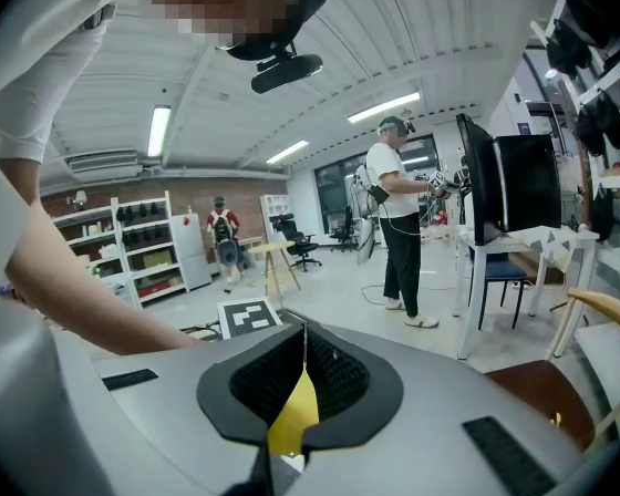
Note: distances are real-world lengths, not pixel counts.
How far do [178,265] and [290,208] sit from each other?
3.799 metres

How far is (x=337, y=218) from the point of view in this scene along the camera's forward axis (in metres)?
5.077

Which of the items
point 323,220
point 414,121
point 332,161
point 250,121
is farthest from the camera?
point 323,220

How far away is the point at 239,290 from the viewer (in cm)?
265.7

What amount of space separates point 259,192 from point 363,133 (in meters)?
3.373

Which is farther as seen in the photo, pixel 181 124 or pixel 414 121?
pixel 414 121

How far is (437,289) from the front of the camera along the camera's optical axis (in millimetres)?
1589

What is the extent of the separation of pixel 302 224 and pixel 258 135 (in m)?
3.060

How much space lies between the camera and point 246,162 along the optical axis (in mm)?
3759

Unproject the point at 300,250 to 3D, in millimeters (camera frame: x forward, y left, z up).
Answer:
(3145, 176, -53)

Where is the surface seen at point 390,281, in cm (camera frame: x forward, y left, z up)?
(143.5, -73.1, -30.9)

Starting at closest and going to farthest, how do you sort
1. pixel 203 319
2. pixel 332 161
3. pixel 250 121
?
pixel 203 319 → pixel 250 121 → pixel 332 161

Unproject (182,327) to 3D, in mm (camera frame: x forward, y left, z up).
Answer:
(1633, 1563, -990)

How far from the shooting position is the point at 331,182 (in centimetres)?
487.1

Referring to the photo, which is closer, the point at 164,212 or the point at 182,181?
the point at 164,212

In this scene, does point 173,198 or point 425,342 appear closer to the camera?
point 425,342

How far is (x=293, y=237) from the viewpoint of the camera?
343.6 cm

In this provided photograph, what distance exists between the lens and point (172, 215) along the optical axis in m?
3.051

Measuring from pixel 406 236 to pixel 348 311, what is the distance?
957 millimetres

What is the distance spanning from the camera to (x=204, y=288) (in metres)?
2.967

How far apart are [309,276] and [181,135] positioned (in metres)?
3.455

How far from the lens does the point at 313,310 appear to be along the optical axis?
1774mm

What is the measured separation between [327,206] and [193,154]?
154.24 inches
